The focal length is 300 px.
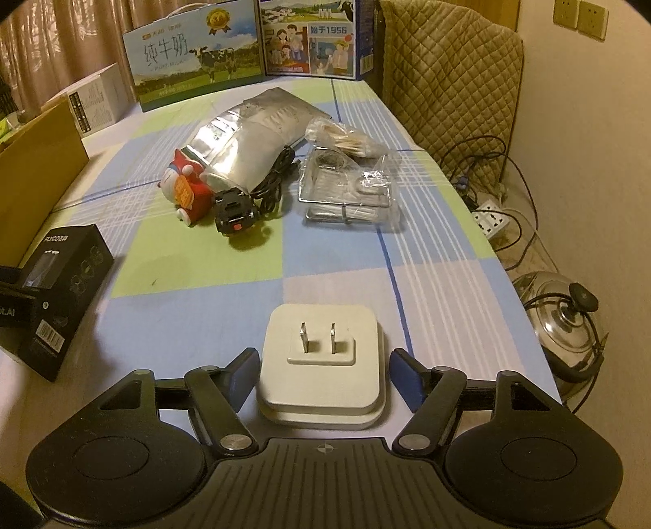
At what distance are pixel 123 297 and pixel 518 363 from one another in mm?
290

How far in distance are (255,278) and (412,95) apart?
2.053 ft

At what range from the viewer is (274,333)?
0.136 metres

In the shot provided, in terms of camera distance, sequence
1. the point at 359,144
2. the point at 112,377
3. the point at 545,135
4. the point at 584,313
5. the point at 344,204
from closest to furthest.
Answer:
the point at 112,377 < the point at 344,204 < the point at 359,144 < the point at 584,313 < the point at 545,135

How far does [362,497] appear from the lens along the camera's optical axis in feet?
0.139

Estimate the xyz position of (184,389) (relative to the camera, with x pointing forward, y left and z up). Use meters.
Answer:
(0.083, 0.044, -0.033)

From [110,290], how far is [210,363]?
0.406ft

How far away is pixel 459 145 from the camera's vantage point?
2.311 feet

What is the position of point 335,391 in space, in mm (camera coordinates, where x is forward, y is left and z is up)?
(121, -4, -46)

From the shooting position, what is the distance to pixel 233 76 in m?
0.496

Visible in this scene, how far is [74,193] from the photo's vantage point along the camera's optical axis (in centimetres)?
32.1

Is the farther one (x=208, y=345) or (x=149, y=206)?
(x=149, y=206)

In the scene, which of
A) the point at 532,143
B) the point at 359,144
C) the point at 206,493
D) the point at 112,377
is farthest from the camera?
the point at 532,143

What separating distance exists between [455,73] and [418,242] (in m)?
0.628

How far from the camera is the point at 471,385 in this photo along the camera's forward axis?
0.275ft

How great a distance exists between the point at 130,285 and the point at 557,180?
2.772 ft

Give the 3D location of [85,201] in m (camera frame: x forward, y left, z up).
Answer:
(0.302, 0.322, 0.108)

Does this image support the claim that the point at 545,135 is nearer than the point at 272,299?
No

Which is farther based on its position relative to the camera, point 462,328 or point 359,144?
point 359,144

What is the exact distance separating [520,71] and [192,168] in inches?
33.13

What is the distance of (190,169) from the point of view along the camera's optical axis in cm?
23.4

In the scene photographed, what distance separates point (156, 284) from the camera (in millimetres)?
210

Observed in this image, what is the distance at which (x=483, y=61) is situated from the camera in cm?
52.9
